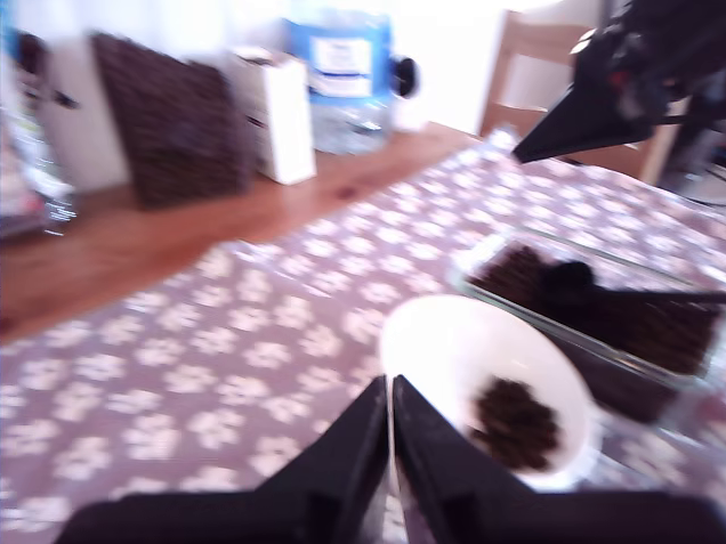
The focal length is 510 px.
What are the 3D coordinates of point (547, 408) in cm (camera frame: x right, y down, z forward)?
(11.0, 8.2, 30.7)

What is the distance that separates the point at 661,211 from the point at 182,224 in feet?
1.873

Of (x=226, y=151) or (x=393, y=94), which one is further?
(x=393, y=94)

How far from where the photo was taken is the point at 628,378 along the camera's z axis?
0.333 m

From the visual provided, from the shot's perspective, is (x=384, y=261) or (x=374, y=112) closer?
(x=384, y=261)

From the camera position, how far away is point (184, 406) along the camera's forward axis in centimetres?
37.4

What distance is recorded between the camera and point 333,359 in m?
0.413

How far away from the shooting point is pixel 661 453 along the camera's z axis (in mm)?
338

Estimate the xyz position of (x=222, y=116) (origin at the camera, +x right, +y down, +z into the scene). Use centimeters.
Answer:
(-16.4, -18.1, 60.9)

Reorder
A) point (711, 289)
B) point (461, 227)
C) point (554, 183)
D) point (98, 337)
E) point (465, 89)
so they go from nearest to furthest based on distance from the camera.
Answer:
point (98, 337) < point (711, 289) < point (461, 227) < point (554, 183) < point (465, 89)

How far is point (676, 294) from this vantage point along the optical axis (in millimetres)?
392

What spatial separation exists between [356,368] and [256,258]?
0.177 metres

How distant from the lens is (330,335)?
43.2cm

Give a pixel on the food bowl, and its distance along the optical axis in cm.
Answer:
(425,335), 31.6 cm

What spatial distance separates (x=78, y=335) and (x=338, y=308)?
21.8 centimetres

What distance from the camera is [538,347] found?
1.077 ft

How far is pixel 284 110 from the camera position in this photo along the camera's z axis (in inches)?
25.56
